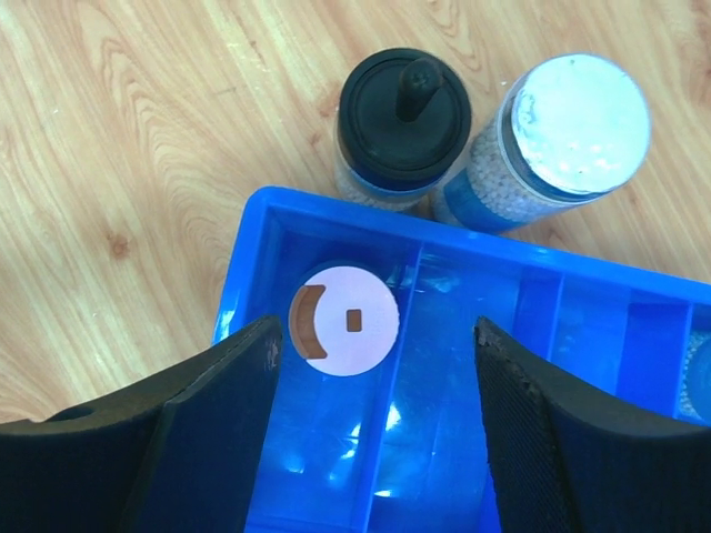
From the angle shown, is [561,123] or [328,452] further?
[328,452]

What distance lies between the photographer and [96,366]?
30.8cm

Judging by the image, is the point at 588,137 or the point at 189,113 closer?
the point at 588,137

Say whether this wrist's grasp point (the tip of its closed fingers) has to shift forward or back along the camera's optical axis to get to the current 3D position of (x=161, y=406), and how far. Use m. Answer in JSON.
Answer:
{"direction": "back", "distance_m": 0.068}

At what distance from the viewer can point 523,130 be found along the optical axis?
17.5 centimetres

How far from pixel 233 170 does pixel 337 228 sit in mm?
104

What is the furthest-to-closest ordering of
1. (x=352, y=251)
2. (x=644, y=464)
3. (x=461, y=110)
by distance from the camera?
(x=352, y=251) > (x=461, y=110) > (x=644, y=464)

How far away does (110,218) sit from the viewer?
313 mm

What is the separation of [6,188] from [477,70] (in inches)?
12.44

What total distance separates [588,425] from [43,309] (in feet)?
1.09

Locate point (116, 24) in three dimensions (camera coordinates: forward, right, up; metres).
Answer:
(0.320, -0.155, 0.157)

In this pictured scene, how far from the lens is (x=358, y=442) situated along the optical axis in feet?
1.02

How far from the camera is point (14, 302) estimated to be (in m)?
0.31

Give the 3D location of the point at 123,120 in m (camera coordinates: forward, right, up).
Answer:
(0.317, -0.148, 0.094)

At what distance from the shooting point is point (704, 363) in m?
0.27

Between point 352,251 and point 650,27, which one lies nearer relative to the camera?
point 352,251

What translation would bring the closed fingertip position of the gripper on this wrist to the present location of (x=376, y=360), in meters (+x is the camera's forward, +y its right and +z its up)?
(0.055, 0.003, -0.021)

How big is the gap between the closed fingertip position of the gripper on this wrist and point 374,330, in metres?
0.06

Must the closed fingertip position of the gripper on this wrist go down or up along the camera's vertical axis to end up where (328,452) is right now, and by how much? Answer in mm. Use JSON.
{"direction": "down", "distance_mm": 101}

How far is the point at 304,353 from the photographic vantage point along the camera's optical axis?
203 millimetres

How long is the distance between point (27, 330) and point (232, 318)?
6.45 inches

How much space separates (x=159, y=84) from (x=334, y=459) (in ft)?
0.88

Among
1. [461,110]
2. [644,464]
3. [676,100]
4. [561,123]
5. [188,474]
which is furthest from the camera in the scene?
[676,100]

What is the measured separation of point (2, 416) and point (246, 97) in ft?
0.81

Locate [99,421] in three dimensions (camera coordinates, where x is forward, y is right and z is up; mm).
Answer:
(71, -37, -22)

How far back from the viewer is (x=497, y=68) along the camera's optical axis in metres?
0.33

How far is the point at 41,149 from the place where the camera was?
0.31 meters
